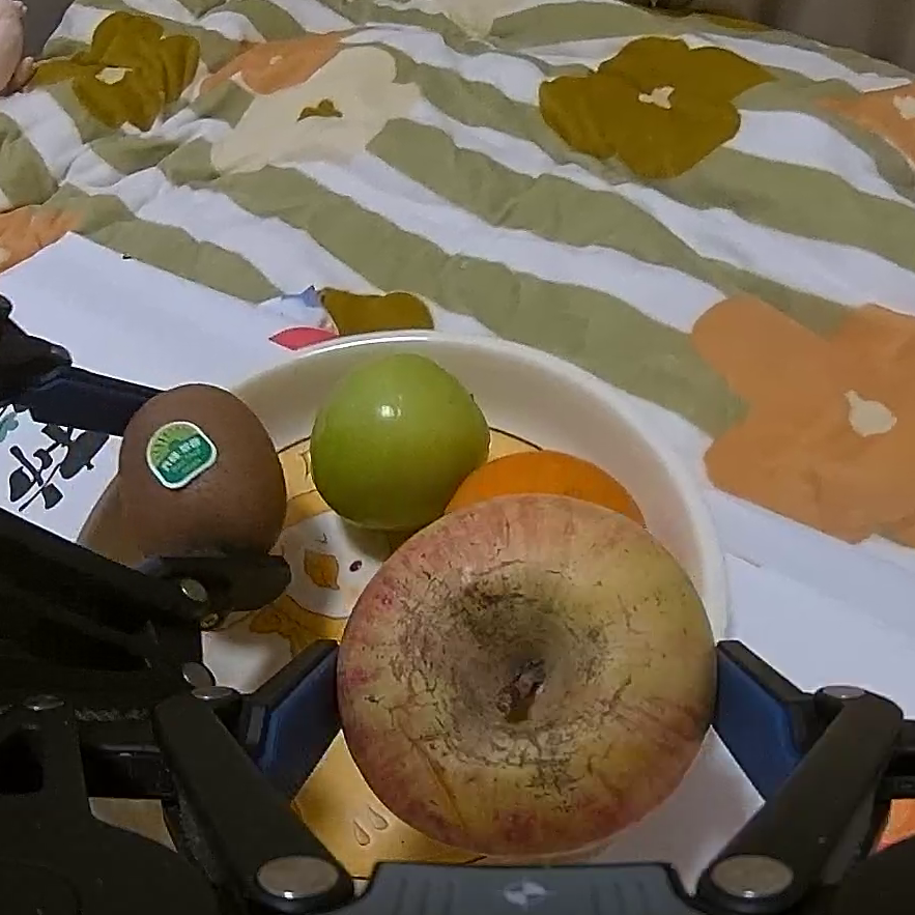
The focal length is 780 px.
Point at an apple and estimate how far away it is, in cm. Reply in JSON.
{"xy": [530, 662], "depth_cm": 11.5}
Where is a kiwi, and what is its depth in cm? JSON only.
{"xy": [201, 480], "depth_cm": 19.4}
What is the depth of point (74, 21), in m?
0.987
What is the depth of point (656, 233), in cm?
65.4
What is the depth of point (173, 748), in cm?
7.7
